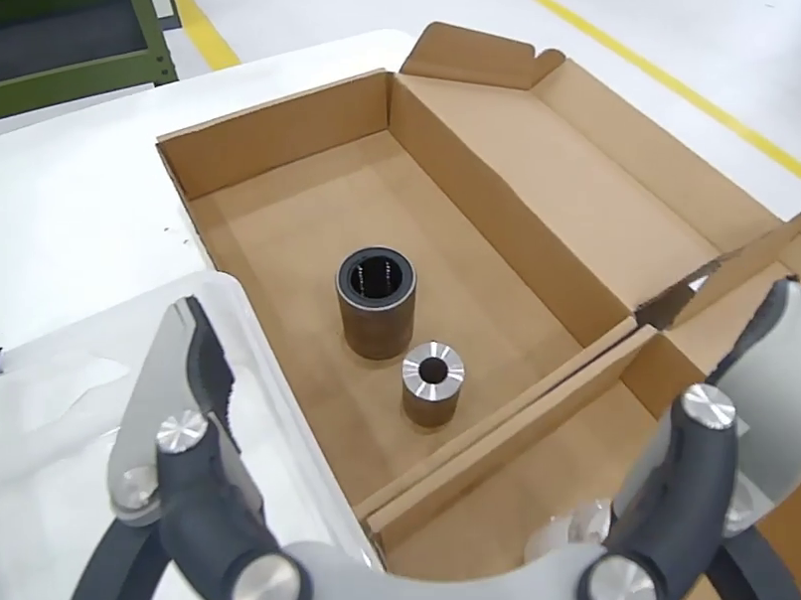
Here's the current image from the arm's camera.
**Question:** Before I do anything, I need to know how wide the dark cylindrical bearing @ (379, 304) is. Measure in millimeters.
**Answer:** The real-world width of the dark cylindrical bearing @ (379, 304) is close to 46 mm.

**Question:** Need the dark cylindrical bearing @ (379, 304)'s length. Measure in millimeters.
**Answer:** A ruler laid along the dark cylindrical bearing @ (379, 304) would read about 81 mm.

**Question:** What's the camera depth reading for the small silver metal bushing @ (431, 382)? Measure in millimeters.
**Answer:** From where the picture was taken, the small silver metal bushing @ (431, 382) is about 303 mm away.

